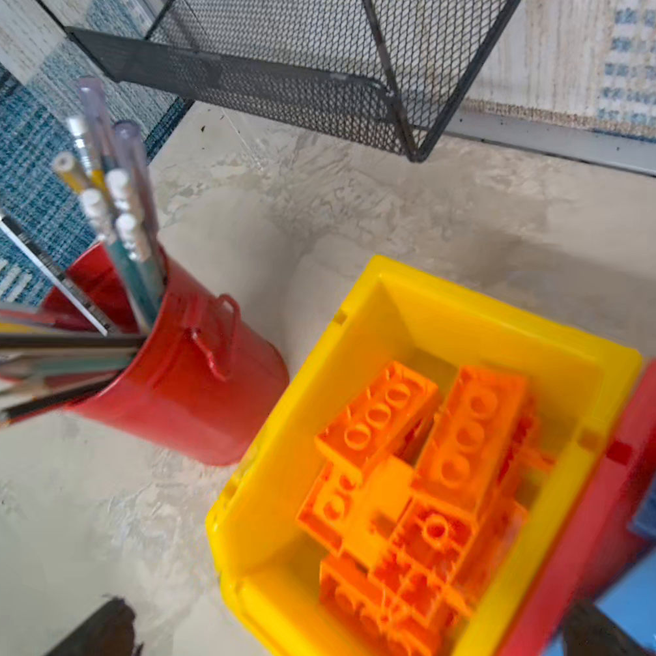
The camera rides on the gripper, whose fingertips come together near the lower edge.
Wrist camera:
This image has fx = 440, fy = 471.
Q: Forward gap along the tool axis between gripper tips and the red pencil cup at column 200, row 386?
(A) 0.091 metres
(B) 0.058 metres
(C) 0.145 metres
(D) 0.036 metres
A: C
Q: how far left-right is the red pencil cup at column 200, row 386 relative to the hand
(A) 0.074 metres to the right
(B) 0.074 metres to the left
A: B
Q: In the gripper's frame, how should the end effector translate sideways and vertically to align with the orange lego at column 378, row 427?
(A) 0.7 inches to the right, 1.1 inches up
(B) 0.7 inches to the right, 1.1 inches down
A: B
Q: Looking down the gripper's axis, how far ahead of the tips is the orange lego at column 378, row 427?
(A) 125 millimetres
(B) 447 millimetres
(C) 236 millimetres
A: A
